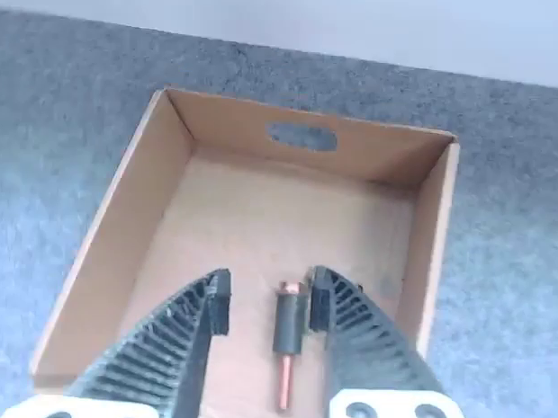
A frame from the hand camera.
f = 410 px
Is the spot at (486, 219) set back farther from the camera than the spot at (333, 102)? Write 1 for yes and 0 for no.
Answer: 0
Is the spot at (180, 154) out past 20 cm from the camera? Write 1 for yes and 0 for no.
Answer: 1
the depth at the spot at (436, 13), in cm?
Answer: 29.5 cm
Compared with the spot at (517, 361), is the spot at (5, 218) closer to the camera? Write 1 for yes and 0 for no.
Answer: 0
